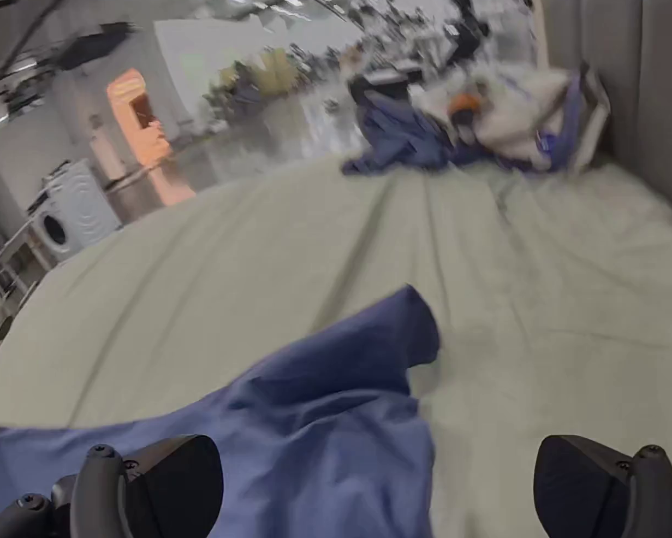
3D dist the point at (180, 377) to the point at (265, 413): 5.7 inches
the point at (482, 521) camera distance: 5.1 inches
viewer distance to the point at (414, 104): 22.9 inches
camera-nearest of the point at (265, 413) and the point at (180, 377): the point at (265, 413)
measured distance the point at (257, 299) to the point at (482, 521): 12.4 inches
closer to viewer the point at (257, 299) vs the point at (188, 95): the point at (257, 299)
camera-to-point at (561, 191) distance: 13.4 inches
